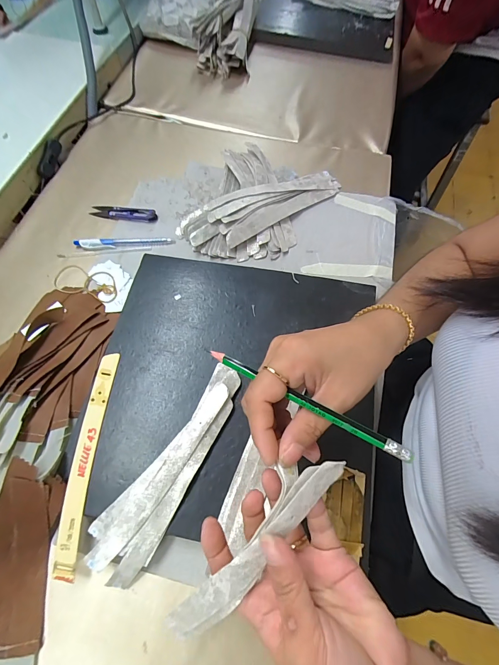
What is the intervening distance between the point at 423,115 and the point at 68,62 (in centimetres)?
78.7

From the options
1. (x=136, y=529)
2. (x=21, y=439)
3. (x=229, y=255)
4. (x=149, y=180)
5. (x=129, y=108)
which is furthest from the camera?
(x=129, y=108)

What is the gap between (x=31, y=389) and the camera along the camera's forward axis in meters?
0.323

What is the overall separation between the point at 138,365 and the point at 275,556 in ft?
0.789

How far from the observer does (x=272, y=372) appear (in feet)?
0.644

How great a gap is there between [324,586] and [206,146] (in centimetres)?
60.1

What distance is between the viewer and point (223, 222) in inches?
16.93

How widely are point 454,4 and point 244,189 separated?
60.6 centimetres

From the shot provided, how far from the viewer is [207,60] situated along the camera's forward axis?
1.970ft

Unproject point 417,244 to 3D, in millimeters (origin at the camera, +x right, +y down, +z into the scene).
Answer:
(297, -156, 556)

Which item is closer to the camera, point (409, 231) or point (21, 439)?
point (21, 439)

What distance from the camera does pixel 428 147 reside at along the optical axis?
86.5 centimetres

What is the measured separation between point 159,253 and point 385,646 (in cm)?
44.6

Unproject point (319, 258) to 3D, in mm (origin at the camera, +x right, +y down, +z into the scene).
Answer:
(98, -104, 443)

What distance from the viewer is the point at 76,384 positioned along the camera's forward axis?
0.349m

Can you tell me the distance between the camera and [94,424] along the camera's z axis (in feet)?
1.060

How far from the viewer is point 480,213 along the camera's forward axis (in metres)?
1.476

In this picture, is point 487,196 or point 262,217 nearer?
point 262,217

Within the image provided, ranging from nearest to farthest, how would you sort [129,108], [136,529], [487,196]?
[136,529] < [129,108] < [487,196]

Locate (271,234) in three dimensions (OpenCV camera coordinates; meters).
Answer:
(0.031, -0.138, 0.443)

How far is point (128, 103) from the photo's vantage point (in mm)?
571

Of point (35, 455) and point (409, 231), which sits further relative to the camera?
point (409, 231)

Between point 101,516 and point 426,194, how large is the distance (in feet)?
5.171
